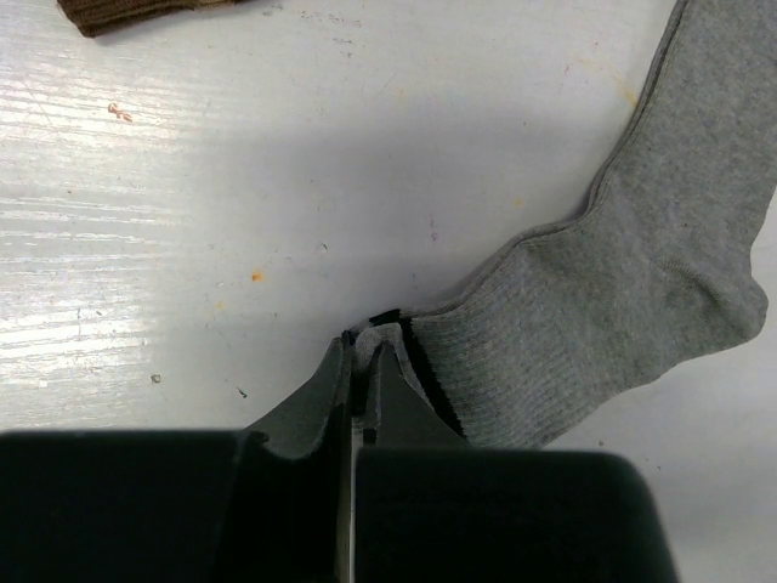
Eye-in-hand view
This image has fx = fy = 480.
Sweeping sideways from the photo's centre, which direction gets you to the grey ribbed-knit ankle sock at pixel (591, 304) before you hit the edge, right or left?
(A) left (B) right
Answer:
B
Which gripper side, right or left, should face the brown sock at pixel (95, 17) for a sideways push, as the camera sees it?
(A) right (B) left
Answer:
B
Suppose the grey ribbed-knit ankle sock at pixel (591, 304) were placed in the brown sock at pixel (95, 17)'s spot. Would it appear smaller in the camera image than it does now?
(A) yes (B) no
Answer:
B
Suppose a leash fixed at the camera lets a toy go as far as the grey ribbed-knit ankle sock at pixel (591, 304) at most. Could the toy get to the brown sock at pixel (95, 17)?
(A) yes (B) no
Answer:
A
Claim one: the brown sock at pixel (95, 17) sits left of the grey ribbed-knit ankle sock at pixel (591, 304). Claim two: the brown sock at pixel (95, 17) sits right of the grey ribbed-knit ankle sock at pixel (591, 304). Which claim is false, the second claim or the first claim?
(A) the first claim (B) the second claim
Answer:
B
